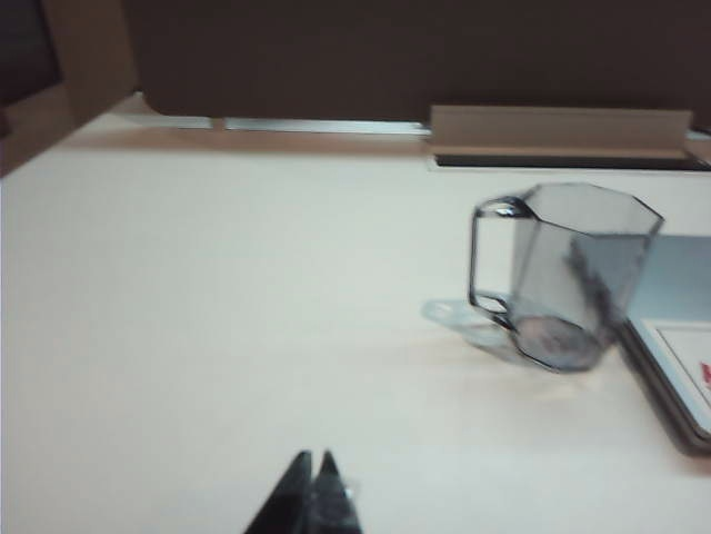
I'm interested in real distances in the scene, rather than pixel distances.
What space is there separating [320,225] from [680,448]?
0.347 meters

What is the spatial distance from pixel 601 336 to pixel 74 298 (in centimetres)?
38.1

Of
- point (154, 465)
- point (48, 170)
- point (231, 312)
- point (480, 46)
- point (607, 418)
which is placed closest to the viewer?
point (154, 465)

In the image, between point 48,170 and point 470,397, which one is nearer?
point 470,397

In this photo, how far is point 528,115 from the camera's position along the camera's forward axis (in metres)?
0.708

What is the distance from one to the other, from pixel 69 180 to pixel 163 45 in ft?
0.789

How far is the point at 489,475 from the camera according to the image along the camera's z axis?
266 mm

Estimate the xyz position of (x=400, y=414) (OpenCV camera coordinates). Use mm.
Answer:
(21, 87, 299)

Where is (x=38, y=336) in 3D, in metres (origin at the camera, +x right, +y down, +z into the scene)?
(-0.228, 0.047, 0.353)

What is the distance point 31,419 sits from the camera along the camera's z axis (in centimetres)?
29.1

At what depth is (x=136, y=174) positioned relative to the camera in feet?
2.014

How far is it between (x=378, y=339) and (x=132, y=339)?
171 millimetres

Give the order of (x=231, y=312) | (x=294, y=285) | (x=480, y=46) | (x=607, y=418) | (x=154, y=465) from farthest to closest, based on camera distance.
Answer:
(x=480, y=46) > (x=294, y=285) > (x=231, y=312) > (x=607, y=418) > (x=154, y=465)

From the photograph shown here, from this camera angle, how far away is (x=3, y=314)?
1.225 ft

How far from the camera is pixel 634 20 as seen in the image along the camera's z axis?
671 mm

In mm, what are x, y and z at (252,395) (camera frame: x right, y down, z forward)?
(-69, 78, 310)

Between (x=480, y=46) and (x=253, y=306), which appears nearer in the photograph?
(x=253, y=306)

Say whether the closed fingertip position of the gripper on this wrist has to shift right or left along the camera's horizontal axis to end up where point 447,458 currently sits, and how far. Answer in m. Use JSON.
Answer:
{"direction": "right", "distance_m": 0.054}

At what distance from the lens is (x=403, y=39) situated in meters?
0.688

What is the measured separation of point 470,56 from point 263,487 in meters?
0.630

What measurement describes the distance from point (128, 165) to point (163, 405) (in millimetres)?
436

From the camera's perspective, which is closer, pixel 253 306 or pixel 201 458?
pixel 201 458

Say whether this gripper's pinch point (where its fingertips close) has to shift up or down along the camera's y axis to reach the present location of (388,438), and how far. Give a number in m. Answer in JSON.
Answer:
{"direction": "down", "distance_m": 0.058}

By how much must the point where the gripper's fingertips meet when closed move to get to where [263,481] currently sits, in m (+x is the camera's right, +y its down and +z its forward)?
(-0.043, 0.071, 0.165)

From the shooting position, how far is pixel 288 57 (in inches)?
27.71

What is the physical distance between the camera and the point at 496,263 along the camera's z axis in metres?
0.452

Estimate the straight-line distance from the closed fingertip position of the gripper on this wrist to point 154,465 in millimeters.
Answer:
210
